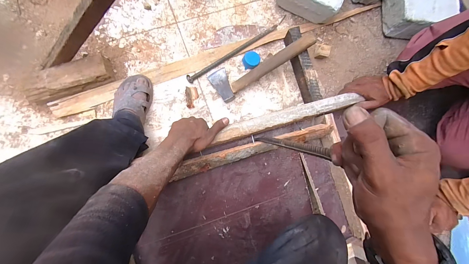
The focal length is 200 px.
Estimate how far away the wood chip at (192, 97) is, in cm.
64.6
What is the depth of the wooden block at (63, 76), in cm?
58.9
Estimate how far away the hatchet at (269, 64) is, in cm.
62.9
